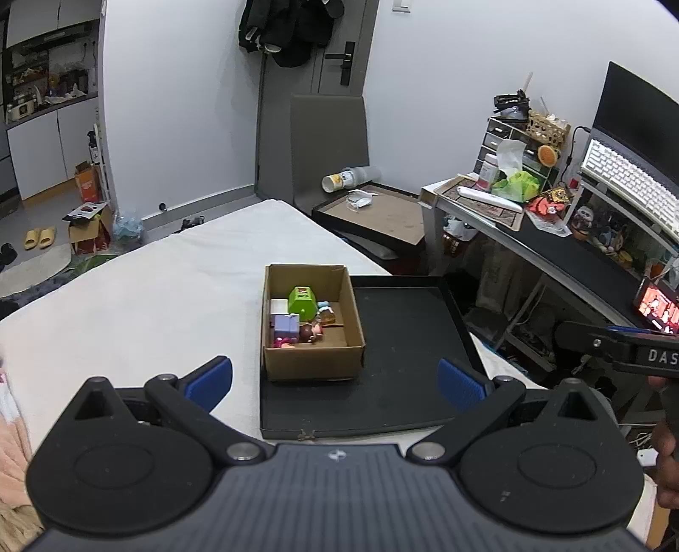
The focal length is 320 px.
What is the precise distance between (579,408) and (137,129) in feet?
5.58

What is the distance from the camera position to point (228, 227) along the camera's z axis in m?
0.82

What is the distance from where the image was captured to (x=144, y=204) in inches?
56.38

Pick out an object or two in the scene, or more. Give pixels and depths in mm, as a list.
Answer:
- framed board (378,210): 1039 mm
- purple block (285,325): 527 mm
- brown cardboard box (312,363): 458 mm
- green block toy (302,299): 557 mm
- grey chair (327,145): 1054 mm
- black tray (408,340): 594 mm

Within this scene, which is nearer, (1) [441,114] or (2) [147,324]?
(2) [147,324]

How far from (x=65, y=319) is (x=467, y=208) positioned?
0.88 meters

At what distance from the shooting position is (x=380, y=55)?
97.0 cm

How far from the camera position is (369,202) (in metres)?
1.04

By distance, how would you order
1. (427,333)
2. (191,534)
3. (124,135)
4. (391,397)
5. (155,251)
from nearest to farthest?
(191,534)
(391,397)
(427,333)
(155,251)
(124,135)

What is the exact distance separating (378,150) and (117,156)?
1230mm

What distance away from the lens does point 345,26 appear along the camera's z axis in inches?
39.20

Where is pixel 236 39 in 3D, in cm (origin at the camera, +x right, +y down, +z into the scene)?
(-51.2, -127.0, 121.6)

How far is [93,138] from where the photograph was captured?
3.987 ft

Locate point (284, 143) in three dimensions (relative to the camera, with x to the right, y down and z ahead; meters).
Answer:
(-0.276, -0.757, 1.573)

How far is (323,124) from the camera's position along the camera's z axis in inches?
39.86

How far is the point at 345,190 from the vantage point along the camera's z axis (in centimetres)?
111.3

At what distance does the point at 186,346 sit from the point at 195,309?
0.302 ft

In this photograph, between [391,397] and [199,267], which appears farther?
[199,267]
